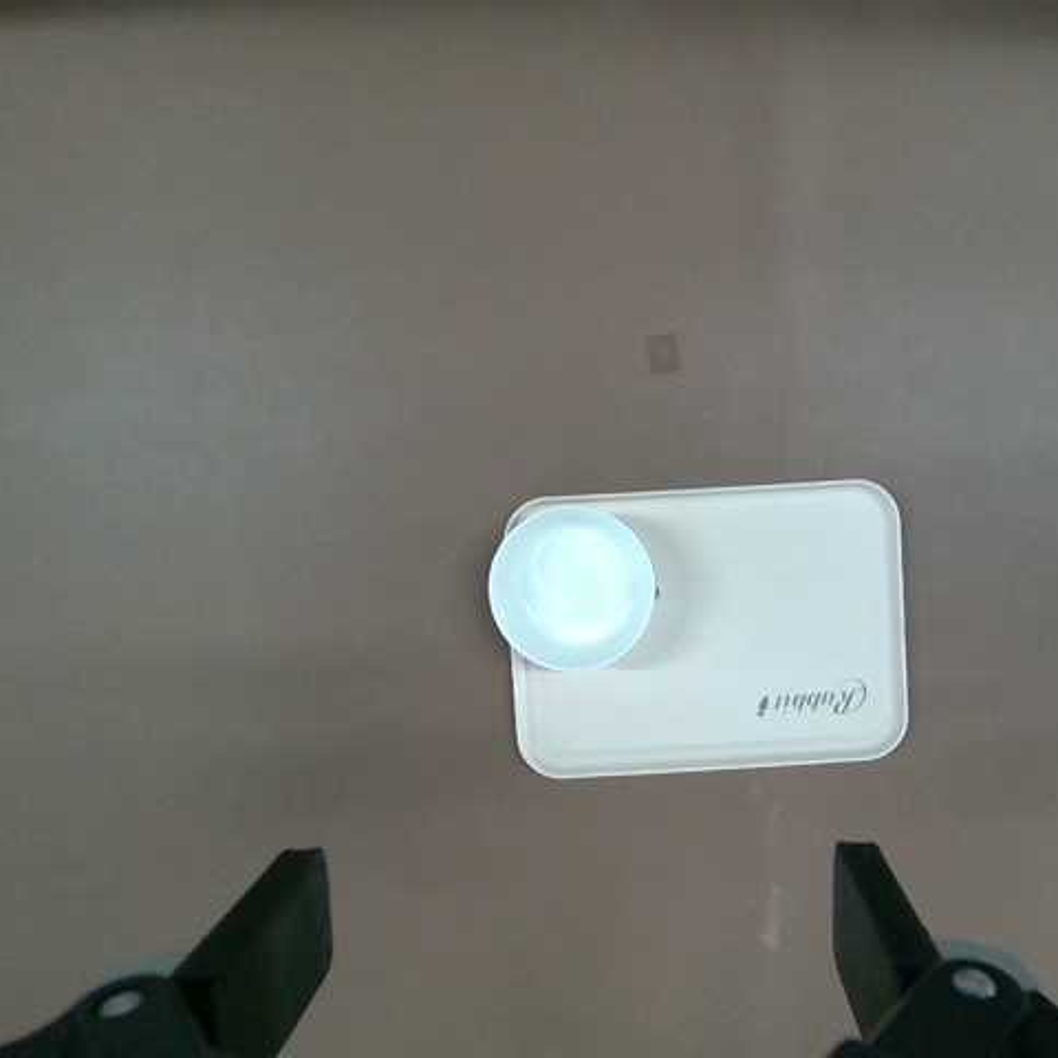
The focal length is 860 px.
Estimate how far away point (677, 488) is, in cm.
66.4
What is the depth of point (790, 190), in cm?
65.4
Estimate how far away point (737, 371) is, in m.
0.660
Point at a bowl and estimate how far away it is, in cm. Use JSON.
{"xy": [571, 585], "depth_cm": 64.7}
